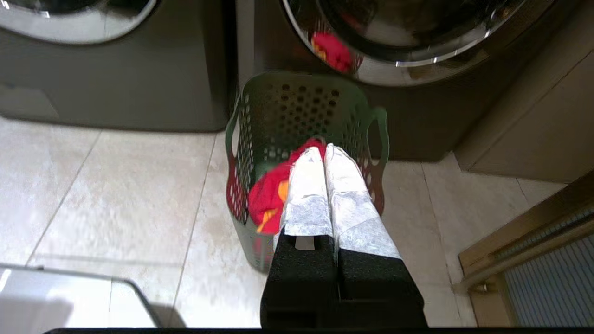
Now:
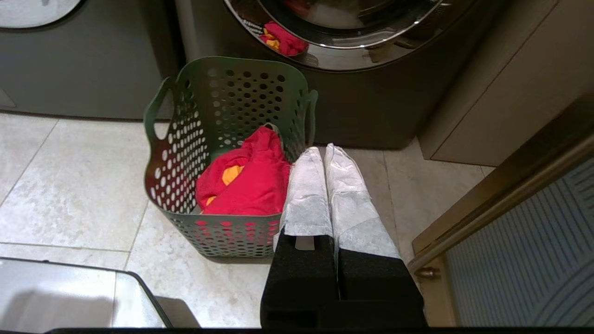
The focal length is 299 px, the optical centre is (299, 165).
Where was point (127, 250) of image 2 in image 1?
[181, 264]
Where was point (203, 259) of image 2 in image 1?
[255, 272]
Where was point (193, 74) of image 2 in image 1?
[251, 89]
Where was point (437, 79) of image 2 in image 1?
[486, 94]
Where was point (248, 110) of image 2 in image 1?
[297, 124]
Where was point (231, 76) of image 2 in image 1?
[286, 91]
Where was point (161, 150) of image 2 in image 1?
[234, 168]
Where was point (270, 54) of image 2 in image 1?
[323, 67]
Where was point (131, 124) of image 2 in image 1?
[173, 135]
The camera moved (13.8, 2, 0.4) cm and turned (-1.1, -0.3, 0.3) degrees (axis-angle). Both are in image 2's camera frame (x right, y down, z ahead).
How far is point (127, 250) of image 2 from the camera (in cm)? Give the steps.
Same point in image 1: (181, 264)
Lens distortion: small
With the camera's turn undone = (181, 264) rotated by (1.1, 0.3, -0.3) degrees = (184, 258)
Parallax in x = 184 - 127 = 57 px
Pixels from centre = 184 - 299 = -115 px
Depth = (focal length * move right - pixels from centre * move ahead) / parallax = (299 * 13.8 - (-115) * 0.4) / 57 = (4126.2 - (-46)) / 57 = 4172.2 / 57 = 73.2 cm
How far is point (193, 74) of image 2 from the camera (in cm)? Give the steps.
Same point in image 1: (251, 89)
Lens distortion: small
With the camera's turn undone = (251, 89) rotated by (1.1, 0.3, -0.3) degrees = (252, 83)
Parallax in x = 252 - 193 = 59 px
Pixels from centre = 252 - 299 = -47 px
Depth = (focal length * move right - pixels from centre * move ahead) / parallax = (299 * 13.8 - (-47) * 0.4) / 59 = (4126.2 - (-18.8)) / 59 = 4145 / 59 = 70.3 cm
